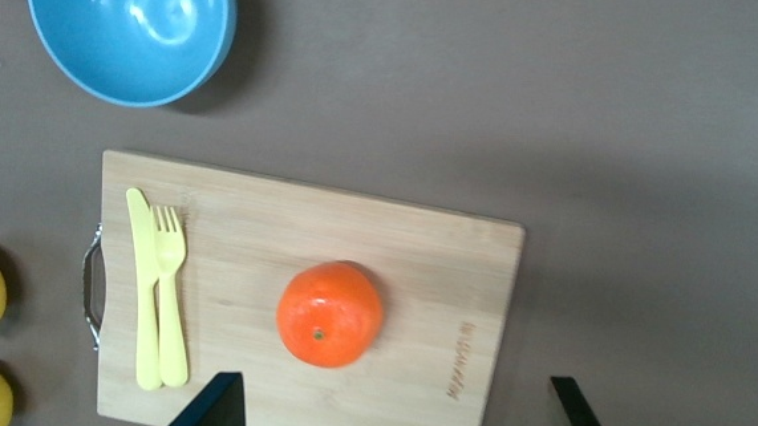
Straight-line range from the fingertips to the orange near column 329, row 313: 7.8 in.
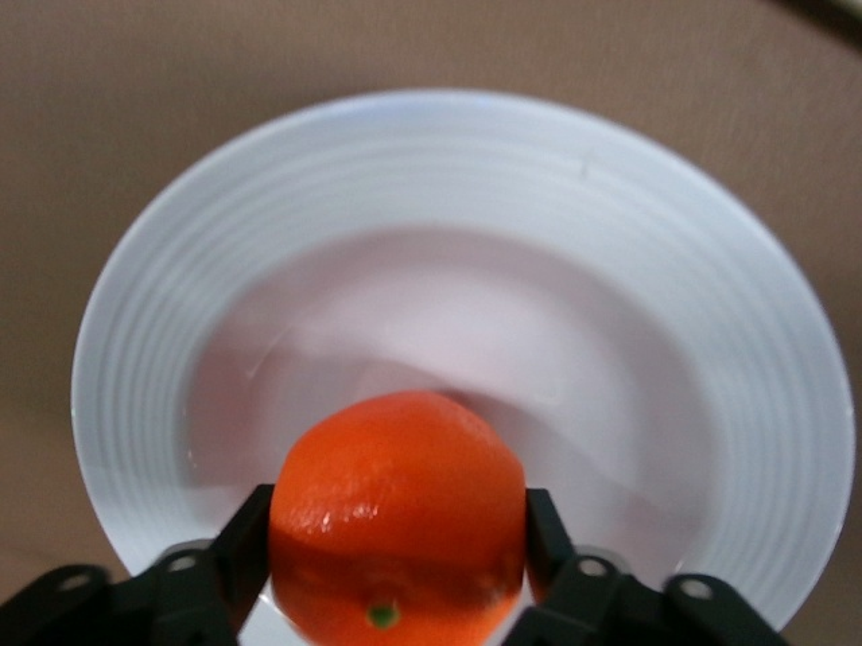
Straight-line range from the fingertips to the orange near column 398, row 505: 1.9 in.
